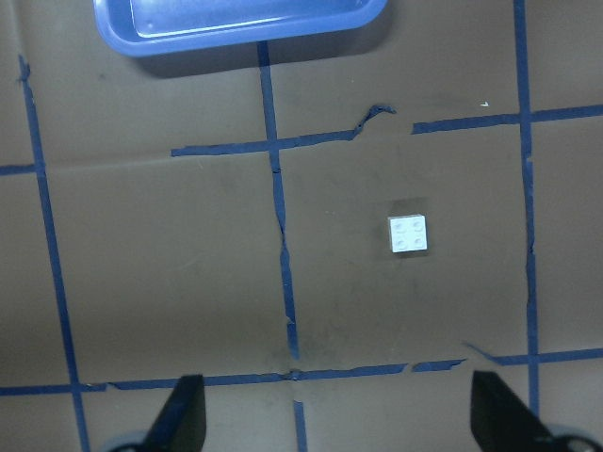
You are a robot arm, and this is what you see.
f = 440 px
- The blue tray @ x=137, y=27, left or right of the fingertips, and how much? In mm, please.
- 173 mm left.
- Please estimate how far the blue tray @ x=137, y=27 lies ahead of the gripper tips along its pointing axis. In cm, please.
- ~28.5 cm.
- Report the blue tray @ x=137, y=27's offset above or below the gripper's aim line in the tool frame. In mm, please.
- 218 mm up.
